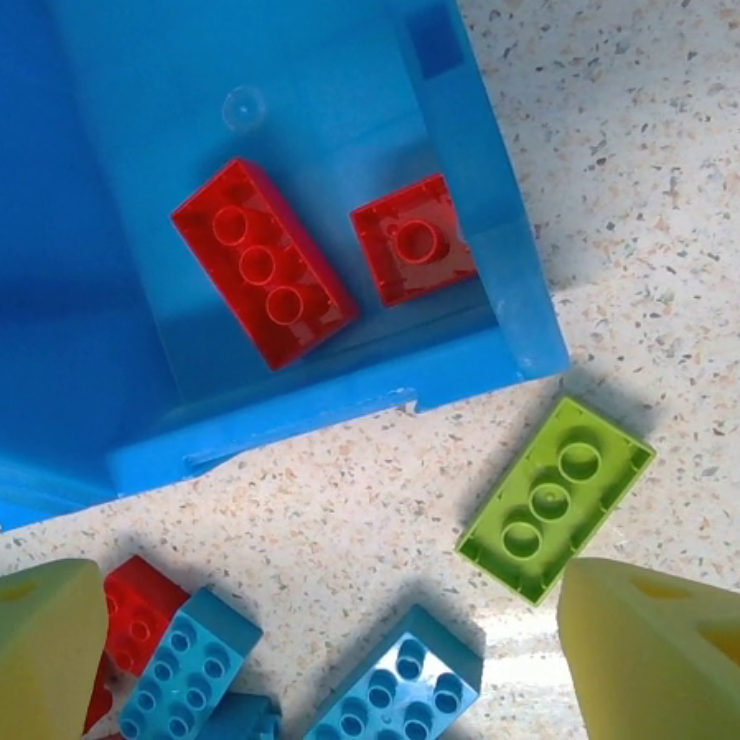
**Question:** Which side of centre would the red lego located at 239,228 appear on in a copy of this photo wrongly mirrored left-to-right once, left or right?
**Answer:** right

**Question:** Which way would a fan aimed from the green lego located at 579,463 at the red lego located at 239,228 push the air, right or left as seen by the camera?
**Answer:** left

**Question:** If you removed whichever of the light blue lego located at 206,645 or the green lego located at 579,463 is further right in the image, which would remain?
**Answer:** the light blue lego

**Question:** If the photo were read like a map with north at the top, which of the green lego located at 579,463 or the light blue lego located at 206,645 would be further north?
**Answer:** the green lego

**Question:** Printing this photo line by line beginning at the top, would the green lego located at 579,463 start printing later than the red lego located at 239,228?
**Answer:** yes

